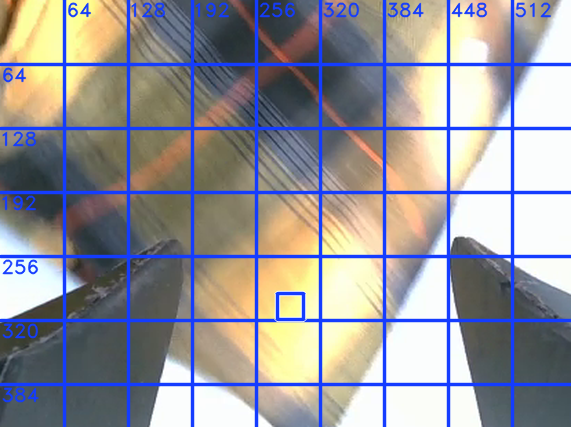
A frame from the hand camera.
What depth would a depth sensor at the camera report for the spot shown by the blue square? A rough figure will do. Maybe 7in.
